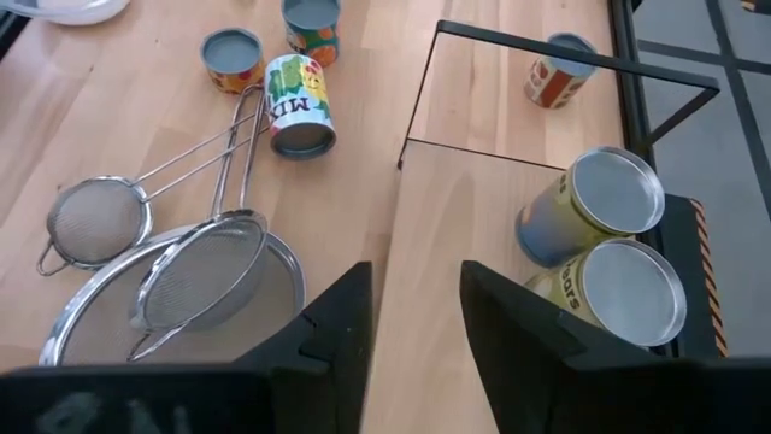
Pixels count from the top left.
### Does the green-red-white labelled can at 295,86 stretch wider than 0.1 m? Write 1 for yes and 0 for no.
0

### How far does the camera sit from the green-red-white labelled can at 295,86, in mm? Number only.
372

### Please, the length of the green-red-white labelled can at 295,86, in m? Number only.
0.103

